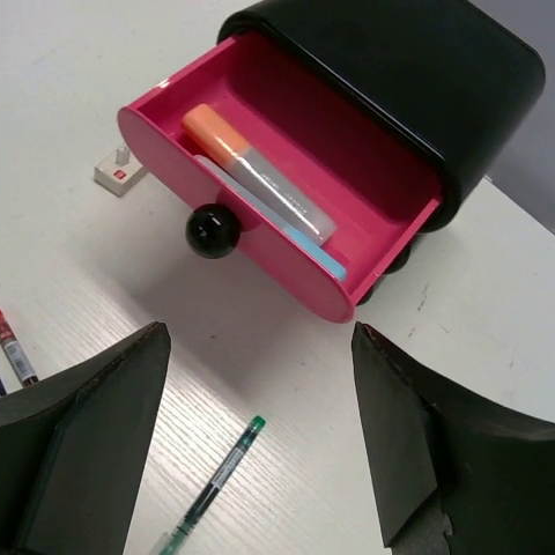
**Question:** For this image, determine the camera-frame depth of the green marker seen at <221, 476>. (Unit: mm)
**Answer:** 312 mm

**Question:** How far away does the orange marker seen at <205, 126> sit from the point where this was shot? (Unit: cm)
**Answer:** 27.9 cm

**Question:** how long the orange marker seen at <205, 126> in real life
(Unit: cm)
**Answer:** 11.6 cm

